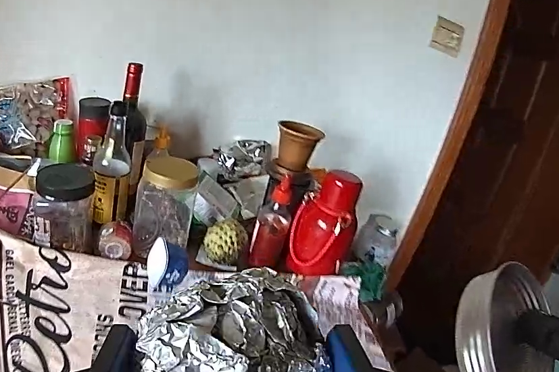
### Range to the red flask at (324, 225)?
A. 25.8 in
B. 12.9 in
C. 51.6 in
A

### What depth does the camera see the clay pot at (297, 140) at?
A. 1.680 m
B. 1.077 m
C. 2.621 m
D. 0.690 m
D

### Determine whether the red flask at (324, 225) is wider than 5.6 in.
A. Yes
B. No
B

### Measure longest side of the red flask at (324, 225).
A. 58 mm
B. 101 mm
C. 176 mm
C

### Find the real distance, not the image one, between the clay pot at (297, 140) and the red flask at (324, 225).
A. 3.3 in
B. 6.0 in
B

